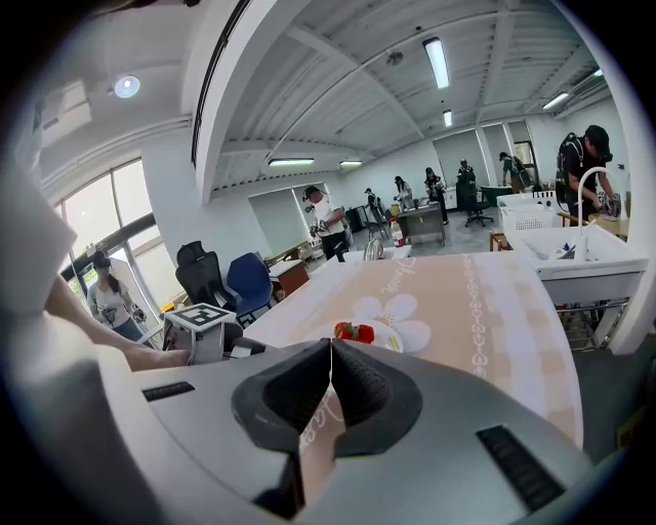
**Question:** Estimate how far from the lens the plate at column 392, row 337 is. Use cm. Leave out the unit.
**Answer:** 20.9

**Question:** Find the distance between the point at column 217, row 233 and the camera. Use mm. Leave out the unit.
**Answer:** 3267

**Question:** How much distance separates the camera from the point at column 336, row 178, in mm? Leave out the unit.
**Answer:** 4908

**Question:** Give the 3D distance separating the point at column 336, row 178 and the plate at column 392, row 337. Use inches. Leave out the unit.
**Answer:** 219.3

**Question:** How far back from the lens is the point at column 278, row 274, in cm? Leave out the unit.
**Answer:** 177.6

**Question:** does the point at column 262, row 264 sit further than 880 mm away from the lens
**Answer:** Yes.

